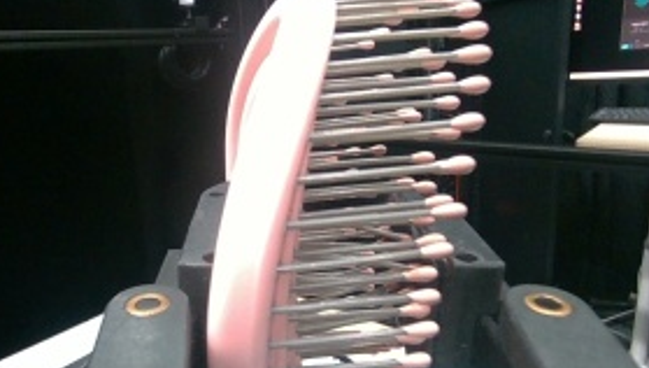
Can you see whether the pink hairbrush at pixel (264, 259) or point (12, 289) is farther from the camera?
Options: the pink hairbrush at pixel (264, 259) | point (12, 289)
point (12, 289)
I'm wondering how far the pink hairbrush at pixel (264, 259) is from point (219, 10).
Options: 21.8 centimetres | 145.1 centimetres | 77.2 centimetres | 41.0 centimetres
145.1 centimetres
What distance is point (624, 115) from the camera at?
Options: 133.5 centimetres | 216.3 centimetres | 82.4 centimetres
133.5 centimetres
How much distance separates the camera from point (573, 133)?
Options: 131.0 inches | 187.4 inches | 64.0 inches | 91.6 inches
64.0 inches
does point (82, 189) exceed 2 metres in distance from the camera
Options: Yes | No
No
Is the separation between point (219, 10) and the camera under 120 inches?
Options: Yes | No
Yes
